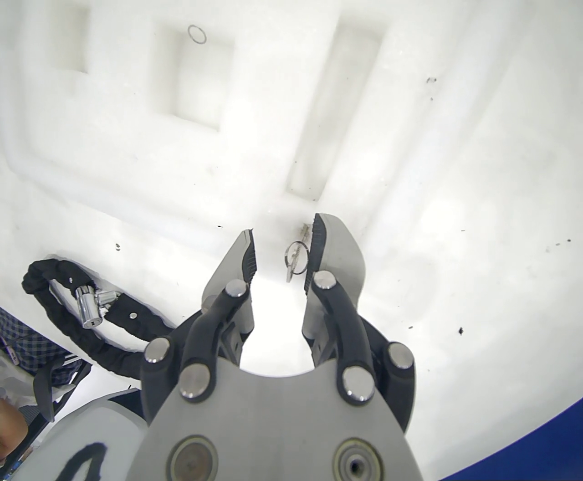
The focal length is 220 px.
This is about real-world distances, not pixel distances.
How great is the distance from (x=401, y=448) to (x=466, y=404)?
0.28m

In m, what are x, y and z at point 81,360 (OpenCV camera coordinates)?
(-0.671, 0.425, 0.667)

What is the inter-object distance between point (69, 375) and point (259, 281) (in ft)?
2.85

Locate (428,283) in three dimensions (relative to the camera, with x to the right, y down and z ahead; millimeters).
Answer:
(119, 42, 176)

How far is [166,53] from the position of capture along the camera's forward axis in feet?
0.39

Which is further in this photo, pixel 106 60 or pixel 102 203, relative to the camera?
pixel 102 203

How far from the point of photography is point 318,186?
13.2 cm

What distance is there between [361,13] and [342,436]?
15.8 centimetres

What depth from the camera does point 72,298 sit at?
0.28m

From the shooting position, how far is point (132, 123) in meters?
0.14

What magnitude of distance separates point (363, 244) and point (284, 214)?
54 mm

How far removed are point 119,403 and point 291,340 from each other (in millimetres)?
463

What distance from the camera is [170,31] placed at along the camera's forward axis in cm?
11.2

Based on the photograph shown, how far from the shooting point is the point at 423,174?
0.11m

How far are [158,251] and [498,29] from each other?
0.28 meters

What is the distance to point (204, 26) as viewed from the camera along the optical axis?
0.355ft

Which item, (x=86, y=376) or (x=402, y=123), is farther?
(x=86, y=376)

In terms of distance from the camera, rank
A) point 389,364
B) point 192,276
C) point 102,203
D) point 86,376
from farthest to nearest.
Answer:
point 86,376, point 192,276, point 102,203, point 389,364

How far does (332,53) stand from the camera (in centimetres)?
10.4

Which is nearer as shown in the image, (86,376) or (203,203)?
(203,203)

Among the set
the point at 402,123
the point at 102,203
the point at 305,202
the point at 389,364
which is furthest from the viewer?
the point at 102,203

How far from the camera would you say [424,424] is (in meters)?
0.25

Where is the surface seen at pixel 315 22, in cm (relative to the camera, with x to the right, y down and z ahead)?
(1.5, -10.1, 9.8)
